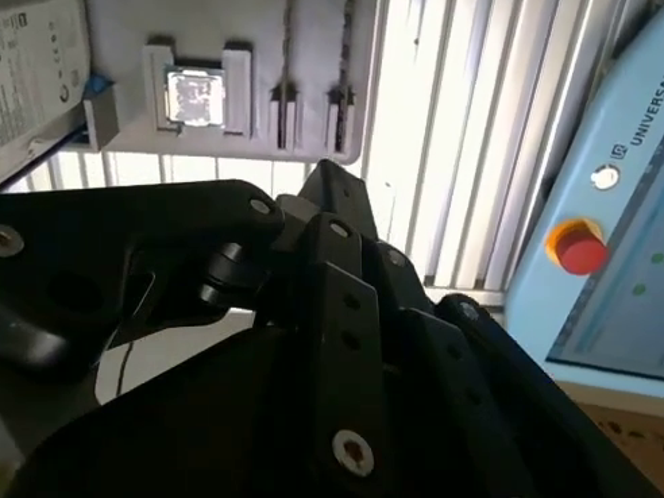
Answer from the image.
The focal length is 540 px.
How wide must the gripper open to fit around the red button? 33 millimeters.
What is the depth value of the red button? 336 millimeters.
